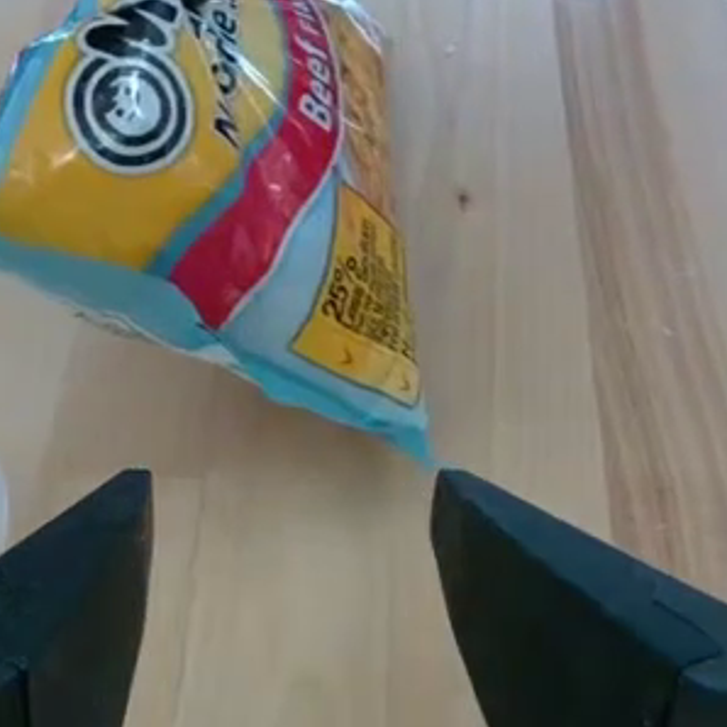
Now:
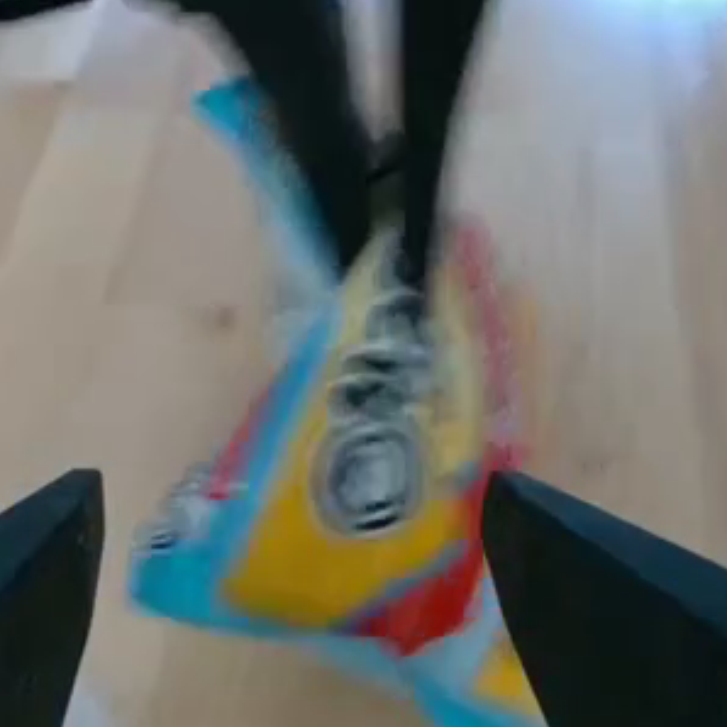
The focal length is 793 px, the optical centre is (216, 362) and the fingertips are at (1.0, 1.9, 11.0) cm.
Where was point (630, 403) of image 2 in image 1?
[499, 147]
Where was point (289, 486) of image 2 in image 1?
[42, 104]
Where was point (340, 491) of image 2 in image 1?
[104, 121]
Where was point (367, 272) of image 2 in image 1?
out of view
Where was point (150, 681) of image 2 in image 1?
[47, 425]
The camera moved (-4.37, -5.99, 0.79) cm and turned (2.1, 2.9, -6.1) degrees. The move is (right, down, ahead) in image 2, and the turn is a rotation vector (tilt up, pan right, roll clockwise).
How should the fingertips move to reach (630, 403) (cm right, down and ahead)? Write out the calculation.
Match in image 1: (499, 147)
Lens distortion: small
With the camera's turn undone = (499, 147) rotated by (-2.1, -2.9, 6.1) degrees = (471, 210)
Shift in y = 210 - 403 = -193 px
Pixels from centre = 210 - 362 = -152 px
Depth = (focal length * move down - pixels from centre * move ahead) / shift = (793 * (-5.99) - (-152) * 0.79) / (-193) = (-4750.07 - (-120.08)) / (-193) = -4629.99 / (-193) = 24.0 cm
Right of the camera = (x - centre x) * depth / focal length = (630 - 216) * 24.0 / 793 = 12.5 cm
Down from the camera = (y - centre y) * depth / focal length = (403 - 362) * 24.0 / 793 = 1.2 cm
Offset = (right, down, depth) - fingertips = (12.5, 1.2, 24.0) - (1.0, 1.9, 11.0) = (11.5, -0.7, 13.0) cm
Would closing now pinch that exact spot? no
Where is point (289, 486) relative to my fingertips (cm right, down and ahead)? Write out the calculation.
Match in image 1: (42, 104)
Lens distortion: small
With the camera's turn undone = (42, 104) rotated by (-2.1, -2.9, 6.1) degrees = (29, 114)
Shift in y = 114 - 486 = -372 px
Pixels from centre = 114 - 362 = -248 px
Depth = (focal length * move down - pixels from centre * move ahead) / shift = (793 * (-5.99) - (-248) * 0.79) / (-372) = (-4750.07 - (-195.92)) / (-372) = -4554.15 / (-372) = 12.2 cm
Right of the camera = (x - centre x) * depth / focal length = (289 - 216) * 12.2 / 793 = 1.1 cm
Down from the camera = (y - centre y) * depth / focal length = (486 - 362) * 12.2 / 793 = 1.9 cm
Offset = (right, down, depth) - fingertips = (1.1, 1.9, 12.2) - (1.0, 1.9, 11.0) = (0.1, 0.0, 1.2) cm
Would closing now pinch that exact spot? maybe
